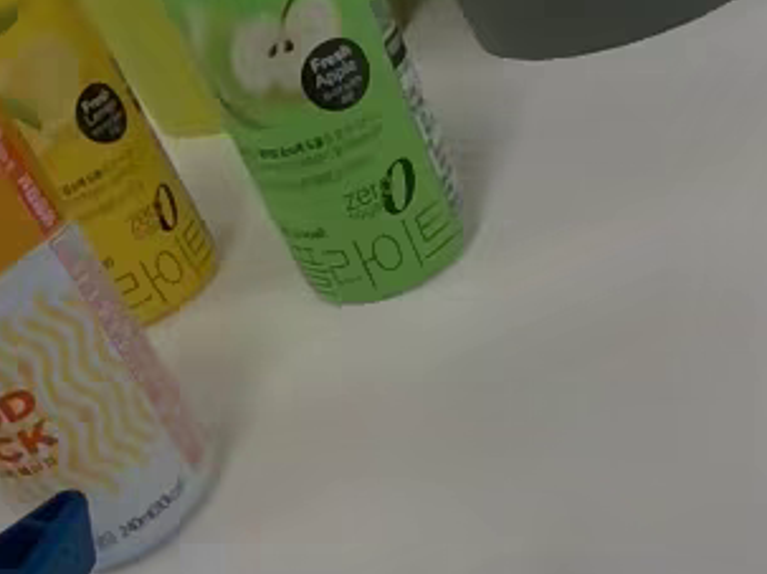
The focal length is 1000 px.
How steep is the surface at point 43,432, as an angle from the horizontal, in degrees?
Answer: 88
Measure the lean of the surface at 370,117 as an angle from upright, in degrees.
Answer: 0
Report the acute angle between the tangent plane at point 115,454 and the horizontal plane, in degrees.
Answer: 87
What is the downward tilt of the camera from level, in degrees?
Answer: 30
